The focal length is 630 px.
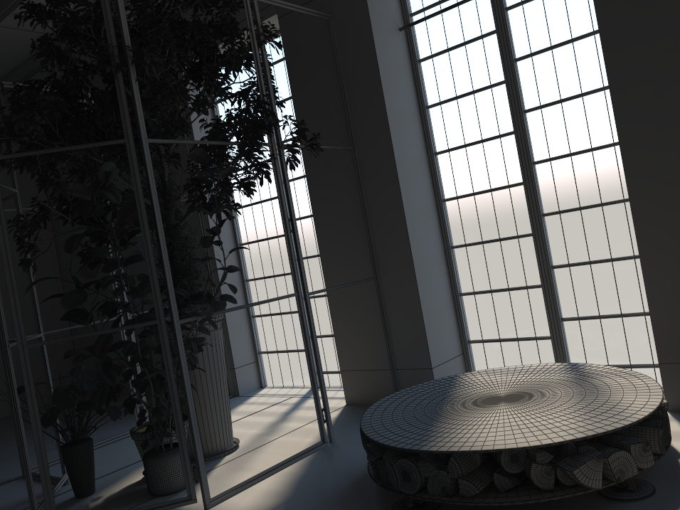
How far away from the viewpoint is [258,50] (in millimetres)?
4686

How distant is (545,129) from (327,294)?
2357mm

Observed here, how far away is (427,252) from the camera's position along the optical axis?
17.6 ft

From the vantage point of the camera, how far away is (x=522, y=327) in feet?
17.2

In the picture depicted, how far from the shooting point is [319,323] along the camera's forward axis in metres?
6.68

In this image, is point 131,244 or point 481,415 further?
point 131,244

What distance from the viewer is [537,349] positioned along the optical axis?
17.0ft

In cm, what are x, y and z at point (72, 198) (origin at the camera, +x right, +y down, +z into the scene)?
(-181, -38, 426)

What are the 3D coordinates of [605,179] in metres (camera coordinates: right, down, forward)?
(1.98, -0.56, 4.70)

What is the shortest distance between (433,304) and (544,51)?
2.19 meters

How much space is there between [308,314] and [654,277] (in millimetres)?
2363

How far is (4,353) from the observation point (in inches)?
157

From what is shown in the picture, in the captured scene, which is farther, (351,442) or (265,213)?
(265,213)

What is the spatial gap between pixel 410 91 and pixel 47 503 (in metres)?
4.12

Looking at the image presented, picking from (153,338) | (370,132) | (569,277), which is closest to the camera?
(569,277)

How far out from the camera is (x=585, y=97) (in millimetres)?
4721

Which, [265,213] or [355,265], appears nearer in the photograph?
[355,265]

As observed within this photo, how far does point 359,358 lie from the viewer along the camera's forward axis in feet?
18.5

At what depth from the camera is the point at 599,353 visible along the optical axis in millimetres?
4871

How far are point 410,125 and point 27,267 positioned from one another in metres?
3.18

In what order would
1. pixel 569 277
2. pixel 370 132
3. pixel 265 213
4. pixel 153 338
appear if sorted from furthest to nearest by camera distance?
1. pixel 153 338
2. pixel 265 213
3. pixel 370 132
4. pixel 569 277

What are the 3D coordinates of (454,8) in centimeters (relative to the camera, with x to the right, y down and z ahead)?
(97, -208, 530)

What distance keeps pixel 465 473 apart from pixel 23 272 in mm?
7817
